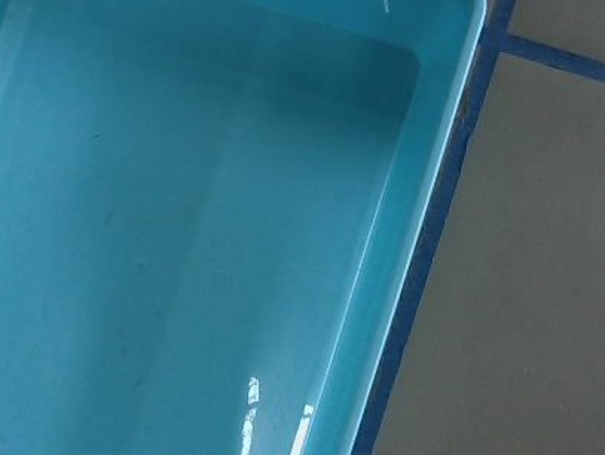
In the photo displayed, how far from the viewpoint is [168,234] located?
0.372 meters

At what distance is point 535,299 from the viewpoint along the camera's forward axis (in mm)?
367

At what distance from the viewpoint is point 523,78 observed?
362 mm

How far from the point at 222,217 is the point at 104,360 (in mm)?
99

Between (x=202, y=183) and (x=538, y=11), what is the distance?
20.3 centimetres

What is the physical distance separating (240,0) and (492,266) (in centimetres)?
19.7

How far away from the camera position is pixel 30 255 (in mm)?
376

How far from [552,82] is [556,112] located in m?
0.016

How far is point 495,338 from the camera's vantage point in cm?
36.9

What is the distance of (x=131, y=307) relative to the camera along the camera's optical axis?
37.4cm

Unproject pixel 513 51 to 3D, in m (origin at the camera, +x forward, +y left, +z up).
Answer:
(0.362, -0.114, 0.095)

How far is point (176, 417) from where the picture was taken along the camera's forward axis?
376 mm

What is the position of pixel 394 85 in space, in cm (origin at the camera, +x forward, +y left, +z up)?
(36.4, -4.9, 7.6)

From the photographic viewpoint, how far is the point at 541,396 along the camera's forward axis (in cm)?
36.9

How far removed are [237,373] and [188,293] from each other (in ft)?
0.165

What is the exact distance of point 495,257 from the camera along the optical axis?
367mm

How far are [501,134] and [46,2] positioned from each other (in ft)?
0.838

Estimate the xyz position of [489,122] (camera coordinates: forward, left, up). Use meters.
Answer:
(0.364, -0.101, 0.056)
